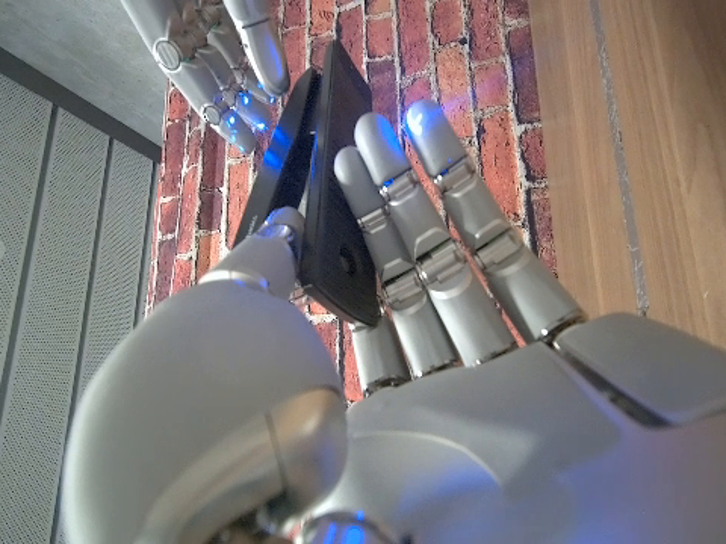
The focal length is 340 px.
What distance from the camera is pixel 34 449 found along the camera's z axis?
1126 millimetres

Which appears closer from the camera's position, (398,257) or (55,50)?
(398,257)

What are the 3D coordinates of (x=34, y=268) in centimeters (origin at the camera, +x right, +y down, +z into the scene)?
(-110.5, -1.0, 118.3)

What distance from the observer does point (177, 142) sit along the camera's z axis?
2.853ft

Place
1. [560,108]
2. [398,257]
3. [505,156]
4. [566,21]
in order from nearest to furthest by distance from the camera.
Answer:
[398,257] → [566,21] → [560,108] → [505,156]

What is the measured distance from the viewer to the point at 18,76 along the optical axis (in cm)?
120.0

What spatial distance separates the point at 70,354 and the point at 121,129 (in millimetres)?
883

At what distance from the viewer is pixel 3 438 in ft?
3.502

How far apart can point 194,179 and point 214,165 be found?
0.057 metres

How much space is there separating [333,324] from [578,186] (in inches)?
17.11

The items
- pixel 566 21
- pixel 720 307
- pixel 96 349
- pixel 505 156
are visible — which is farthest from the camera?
pixel 96 349

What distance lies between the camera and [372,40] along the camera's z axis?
28.73 inches

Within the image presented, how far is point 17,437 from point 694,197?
1.655 metres

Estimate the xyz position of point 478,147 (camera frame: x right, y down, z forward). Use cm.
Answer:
(21.2, -20.9, 61.2)

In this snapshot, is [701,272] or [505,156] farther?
[505,156]

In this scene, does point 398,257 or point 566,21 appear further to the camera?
point 566,21

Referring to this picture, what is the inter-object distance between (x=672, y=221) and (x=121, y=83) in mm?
1663

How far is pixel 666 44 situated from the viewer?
217mm

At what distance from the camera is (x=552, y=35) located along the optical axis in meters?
0.482

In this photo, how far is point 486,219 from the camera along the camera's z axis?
10.4 cm

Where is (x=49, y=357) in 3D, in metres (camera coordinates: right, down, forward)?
(-1.072, 0.271, 1.193)

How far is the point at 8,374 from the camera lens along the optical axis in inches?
43.02

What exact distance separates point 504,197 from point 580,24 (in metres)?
0.247
